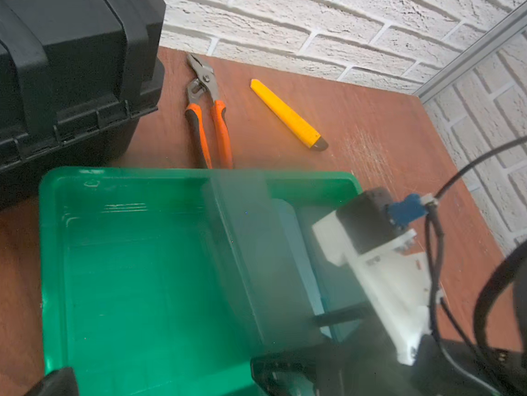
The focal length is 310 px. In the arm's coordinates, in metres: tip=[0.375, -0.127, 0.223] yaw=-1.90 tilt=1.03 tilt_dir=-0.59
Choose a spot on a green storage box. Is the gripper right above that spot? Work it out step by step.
Green storage box: at (156, 340)
Where the gripper would land: (125, 382)
Gap right in the picture ≈ 0.023 m
Gap up in the picture ≈ 0.032 m
Picture right, in the arm's axes = (cos(yaw), sin(yaw)) = (cos(-1.90), sin(-1.90)) = (-0.323, -0.946)
Picture up, in the arm's axes = (-sin(yaw), cos(yaw)) = (0.946, -0.323)
Move = gap right × picture right + gap up × picture up = 0.023 × (-0.323, -0.946) + 0.032 × (0.946, -0.323) = (0.023, -0.032) m
Goal = tip + move = (0.375, -0.127) + (0.023, -0.032) = (0.398, -0.159) m
Length of the move = √(0.023² + (-0.032)²) = 0.039 m
Lined up (within 0.02 m)? 0.039 ≥ 0.02, so no
